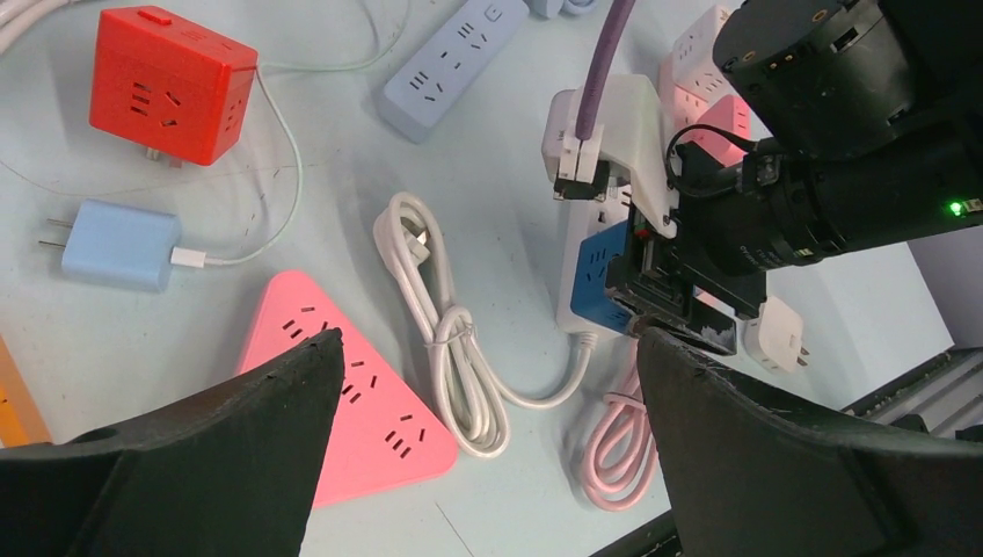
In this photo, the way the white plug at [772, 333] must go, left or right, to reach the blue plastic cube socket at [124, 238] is left.
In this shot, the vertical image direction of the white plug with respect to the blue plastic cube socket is down.
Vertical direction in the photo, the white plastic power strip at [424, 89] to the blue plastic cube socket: down.
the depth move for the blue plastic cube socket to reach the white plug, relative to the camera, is farther
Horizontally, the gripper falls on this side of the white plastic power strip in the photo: right
